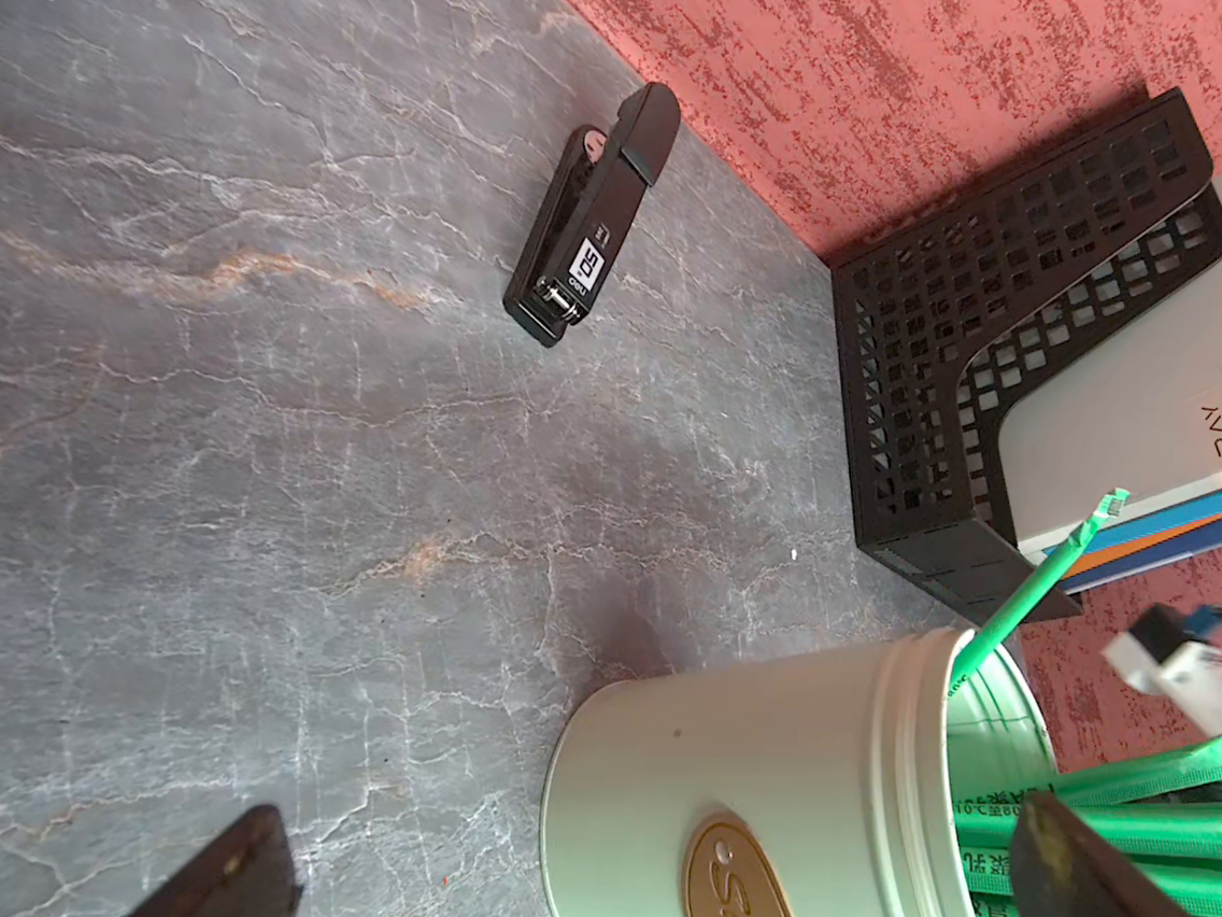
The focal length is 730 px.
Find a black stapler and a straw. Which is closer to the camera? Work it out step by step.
Black stapler: pixel (611, 163), depth: about 35.7 cm
Straw: pixel (1070, 548), depth: about 21.4 cm
Depths: 21.4 < 35.7
Closer to the camera: straw
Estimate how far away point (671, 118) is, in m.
0.386
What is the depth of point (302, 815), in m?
0.213
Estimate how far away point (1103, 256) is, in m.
0.501
